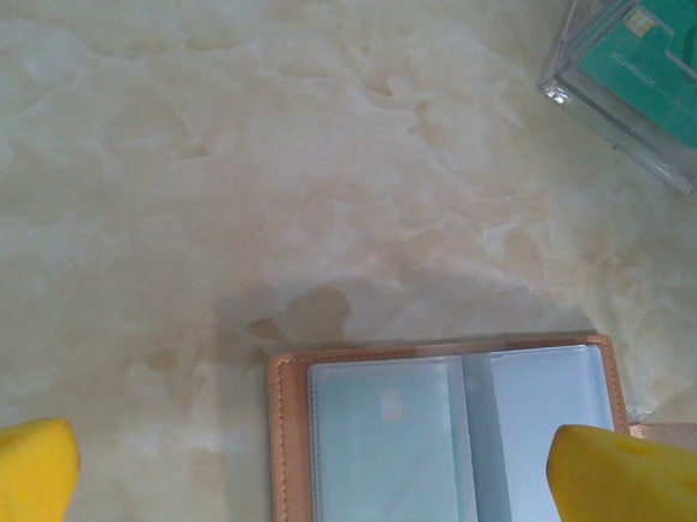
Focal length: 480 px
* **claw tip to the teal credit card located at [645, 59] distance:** 25.0 cm
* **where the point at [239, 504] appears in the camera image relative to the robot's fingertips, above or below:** below
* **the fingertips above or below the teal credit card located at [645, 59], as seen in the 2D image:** below
